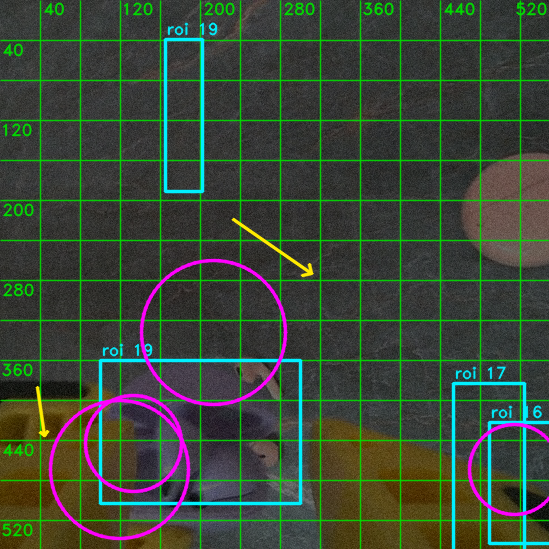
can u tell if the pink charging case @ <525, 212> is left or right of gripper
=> right
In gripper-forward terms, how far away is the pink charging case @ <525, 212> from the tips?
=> 11.0 centimeters
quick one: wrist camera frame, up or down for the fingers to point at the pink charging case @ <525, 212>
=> up
